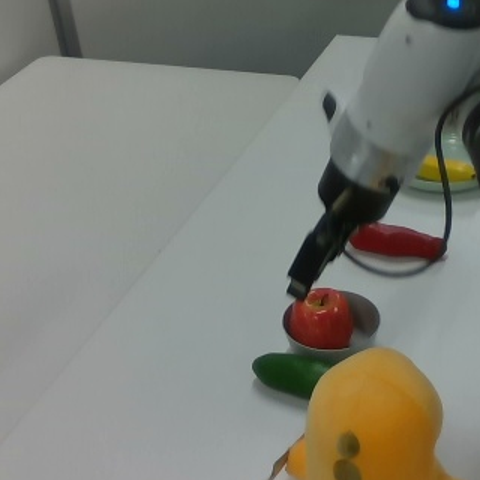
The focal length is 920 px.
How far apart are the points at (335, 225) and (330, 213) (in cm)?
1.3
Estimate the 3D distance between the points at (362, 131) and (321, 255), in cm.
13.2
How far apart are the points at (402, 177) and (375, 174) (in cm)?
2.7
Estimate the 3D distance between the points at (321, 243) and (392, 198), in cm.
8.0
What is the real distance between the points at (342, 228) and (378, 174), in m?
0.084
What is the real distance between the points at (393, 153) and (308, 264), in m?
0.145
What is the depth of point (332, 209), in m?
0.883
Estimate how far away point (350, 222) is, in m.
0.884
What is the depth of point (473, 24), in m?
0.734
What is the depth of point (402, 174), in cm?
83.5
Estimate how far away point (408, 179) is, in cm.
84.8
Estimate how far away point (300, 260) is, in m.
0.892
